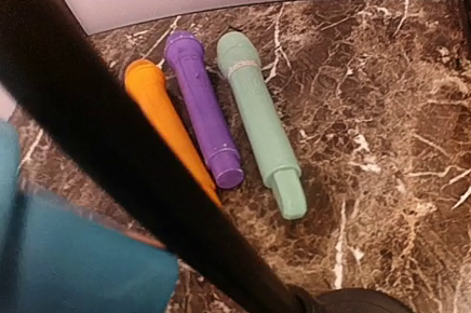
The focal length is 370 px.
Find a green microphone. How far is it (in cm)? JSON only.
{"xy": [238, 54], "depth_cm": 36.1}
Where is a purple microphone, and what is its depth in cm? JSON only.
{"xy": [185, 53], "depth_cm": 38.9}
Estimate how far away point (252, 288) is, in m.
0.076
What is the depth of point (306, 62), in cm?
39.1
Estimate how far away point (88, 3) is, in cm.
60.5
